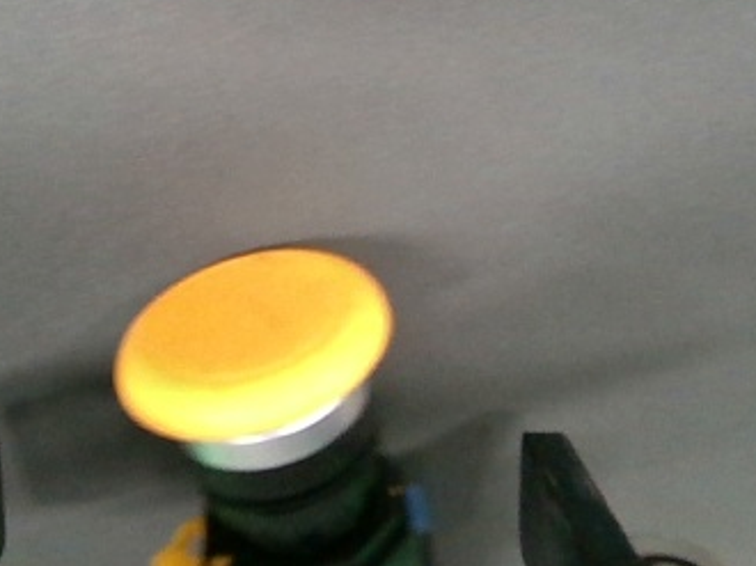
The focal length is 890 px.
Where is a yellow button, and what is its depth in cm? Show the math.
Pixel: (253, 344)
Opposite edges: (117, 391), (386, 301)
Apparent size = sqrt((386 - 117)^2 + (391 - 301)^2) = 284 px
True size: about 4.0 cm
Depth = focal length * true size / apparent size = 890 * 4.0 / 284 = 12.5 cm
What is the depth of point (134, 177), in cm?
13.9
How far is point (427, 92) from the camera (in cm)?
13.8
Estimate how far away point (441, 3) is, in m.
0.13
